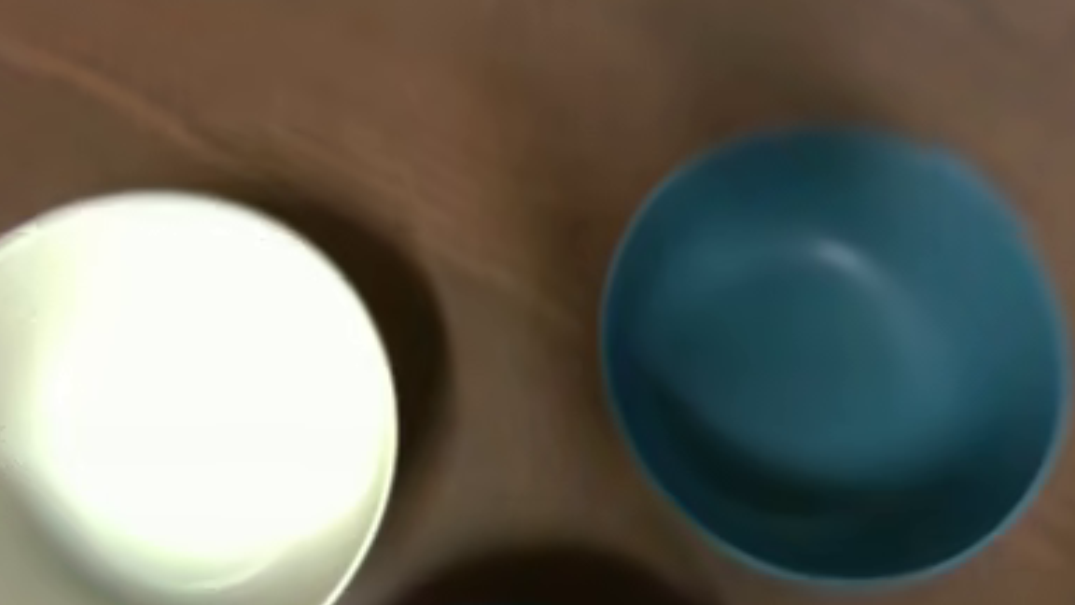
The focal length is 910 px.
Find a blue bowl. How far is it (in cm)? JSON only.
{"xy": [838, 359], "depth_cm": 38.5}
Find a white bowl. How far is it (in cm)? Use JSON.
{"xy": [130, 449], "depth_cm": 35.3}
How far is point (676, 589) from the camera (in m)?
0.359
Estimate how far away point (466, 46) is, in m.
0.409
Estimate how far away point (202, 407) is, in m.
0.359
